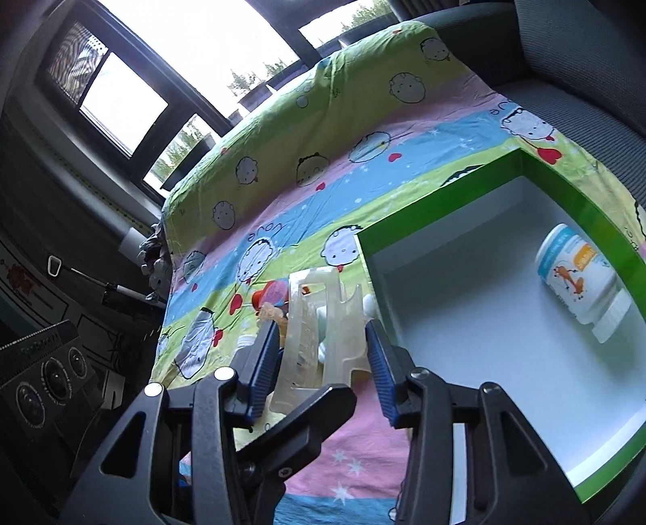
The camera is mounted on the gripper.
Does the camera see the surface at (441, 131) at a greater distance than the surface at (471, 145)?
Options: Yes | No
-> Yes
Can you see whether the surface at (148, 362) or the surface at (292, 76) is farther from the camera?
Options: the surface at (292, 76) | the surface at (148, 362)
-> the surface at (148, 362)
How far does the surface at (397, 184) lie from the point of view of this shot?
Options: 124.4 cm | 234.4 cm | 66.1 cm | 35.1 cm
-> 35.1 cm
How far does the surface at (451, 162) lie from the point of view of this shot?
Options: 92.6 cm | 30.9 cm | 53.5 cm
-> 30.9 cm
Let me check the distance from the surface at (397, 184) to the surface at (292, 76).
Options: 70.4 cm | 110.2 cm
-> 110.2 cm
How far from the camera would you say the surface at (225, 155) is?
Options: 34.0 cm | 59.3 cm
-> 59.3 cm
